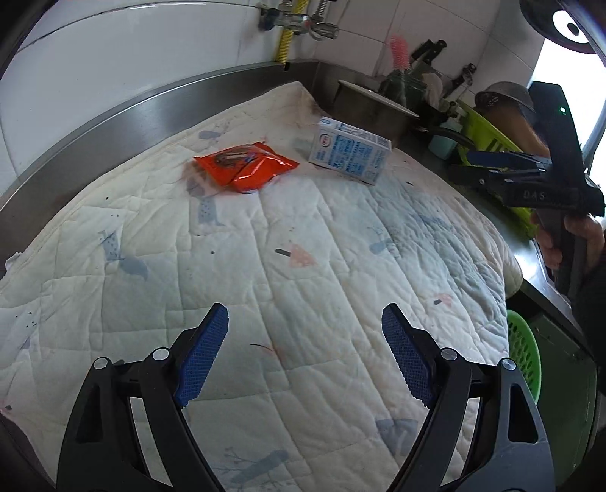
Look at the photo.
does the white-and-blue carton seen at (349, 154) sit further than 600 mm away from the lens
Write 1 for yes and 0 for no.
0

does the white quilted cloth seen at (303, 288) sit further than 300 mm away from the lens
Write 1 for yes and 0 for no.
0

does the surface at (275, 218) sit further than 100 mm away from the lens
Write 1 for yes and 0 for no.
1

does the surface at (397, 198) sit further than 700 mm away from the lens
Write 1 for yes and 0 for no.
0

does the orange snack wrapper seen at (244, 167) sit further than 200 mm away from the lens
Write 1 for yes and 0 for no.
1

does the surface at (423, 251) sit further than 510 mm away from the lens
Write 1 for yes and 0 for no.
0

